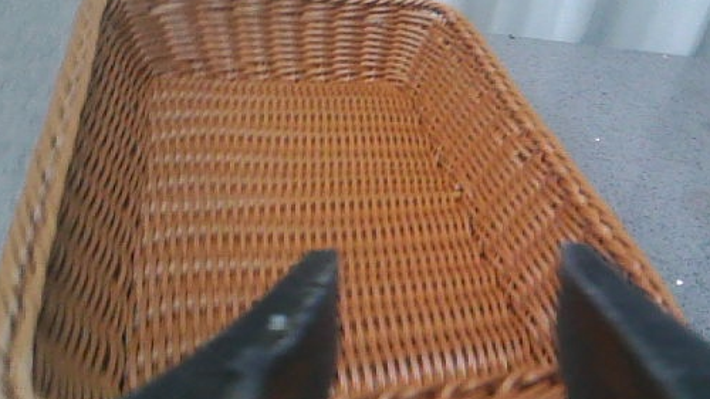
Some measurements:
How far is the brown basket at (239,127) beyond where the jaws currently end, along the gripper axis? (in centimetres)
28.8 cm.

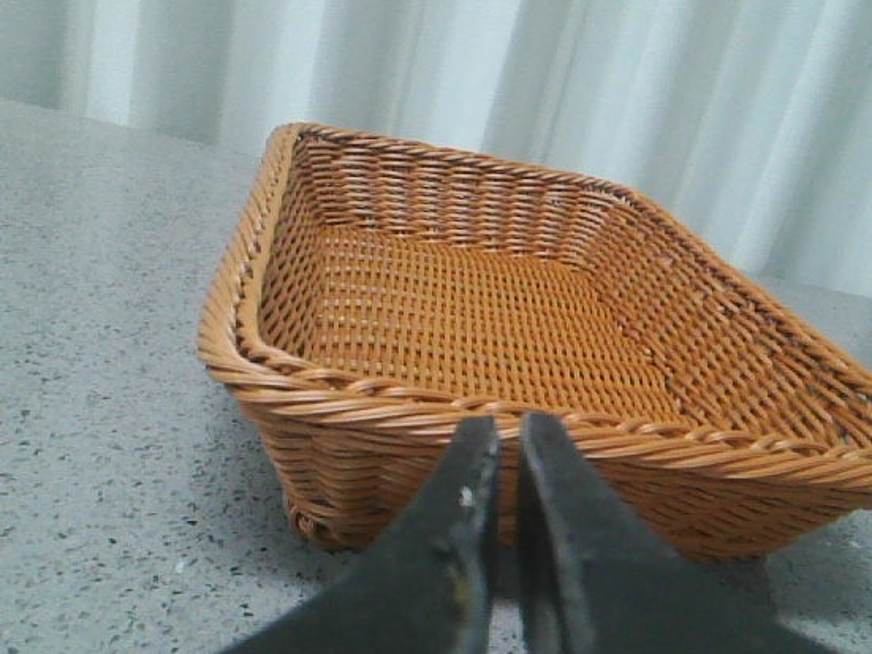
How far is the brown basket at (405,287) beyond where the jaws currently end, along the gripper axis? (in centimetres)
28.3 cm.

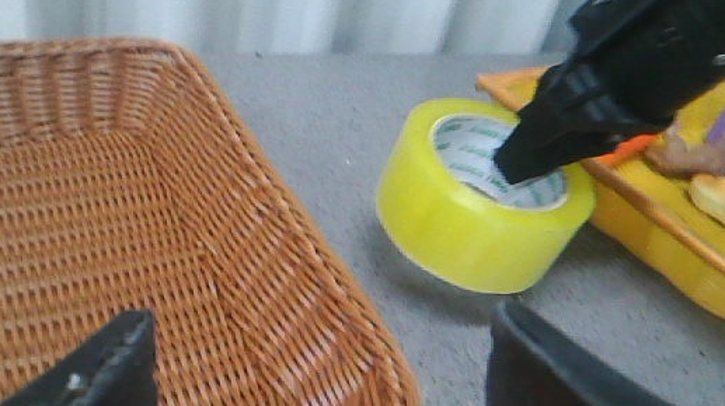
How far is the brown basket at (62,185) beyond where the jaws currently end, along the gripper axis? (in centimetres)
28.9 cm.

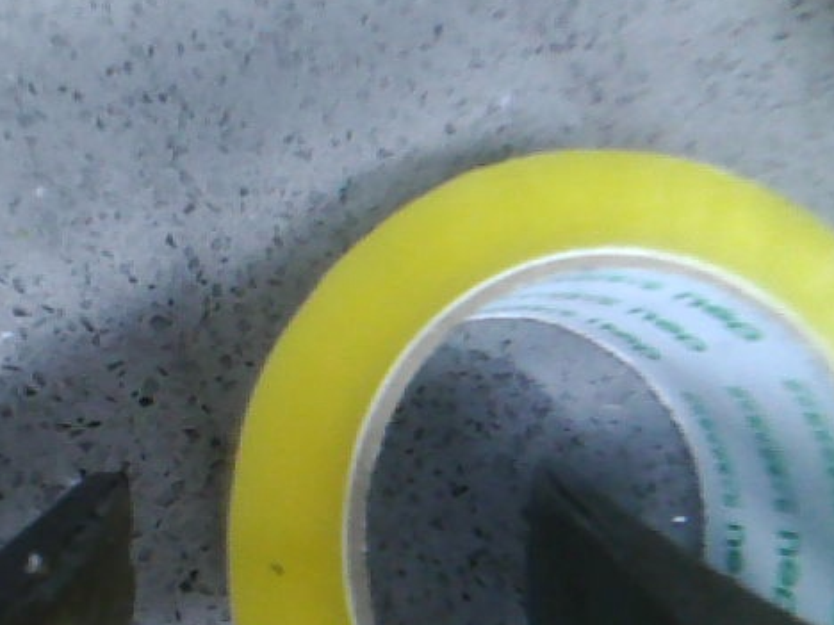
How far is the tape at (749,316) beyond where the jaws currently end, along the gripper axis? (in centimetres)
2.4 cm.

